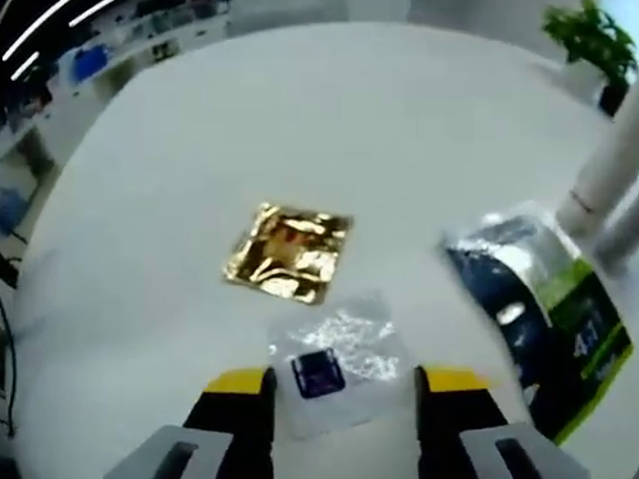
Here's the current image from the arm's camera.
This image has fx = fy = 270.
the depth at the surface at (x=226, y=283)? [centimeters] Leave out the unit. 15.4
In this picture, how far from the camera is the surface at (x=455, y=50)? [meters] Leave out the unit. 0.492
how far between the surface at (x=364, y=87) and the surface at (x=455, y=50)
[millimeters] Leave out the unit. 434
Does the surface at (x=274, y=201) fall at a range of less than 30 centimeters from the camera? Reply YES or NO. YES
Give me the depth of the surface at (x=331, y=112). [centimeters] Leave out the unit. 26.6
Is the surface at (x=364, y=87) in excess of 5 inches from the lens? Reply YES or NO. YES
